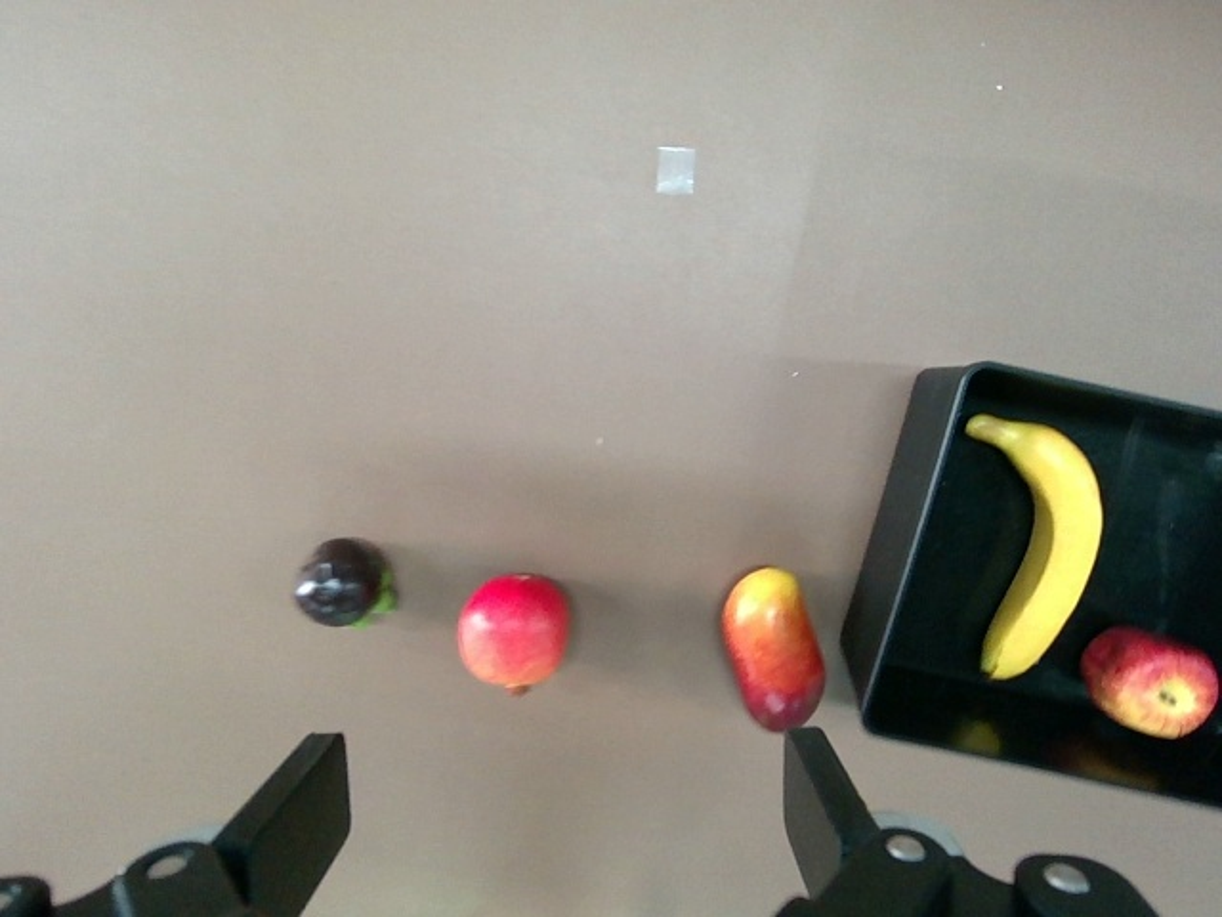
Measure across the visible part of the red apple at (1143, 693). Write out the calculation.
Physical size ≈ 6.7 cm
Endpoints: (1132, 729), (1163, 636)
Size in the image = √((1163 − 1132)² + (729 − 636)²) = 98 px
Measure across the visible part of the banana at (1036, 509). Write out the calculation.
Physical size ≈ 15.7 cm
Endpoints: (1031, 423), (1045, 650)
Size in the image = √((1045 − 1031)² + (650 − 423)²) = 227 px
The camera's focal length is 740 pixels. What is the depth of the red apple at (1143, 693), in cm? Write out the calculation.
Distance from the camera = focal length × physical size / size in the image = 740 × 6.7 / 98 = 50.6 cm
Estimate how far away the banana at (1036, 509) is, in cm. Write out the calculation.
Distance from the camera = focal length × physical size / size in the image = 740 × 15.7 / 227 = 51.2 cm
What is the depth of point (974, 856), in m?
0.599
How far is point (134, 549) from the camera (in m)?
0.574
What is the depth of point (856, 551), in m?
0.547
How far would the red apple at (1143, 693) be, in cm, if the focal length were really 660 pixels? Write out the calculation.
Distance from the camera = focal length × physical size / size in the image = 660 × 6.7 / 98 = 45.1 cm
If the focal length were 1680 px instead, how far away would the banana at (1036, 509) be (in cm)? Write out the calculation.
Distance from the camera = focal length × physical size / size in the image = 1680 × 15.7 / 227 = 116.2 cm
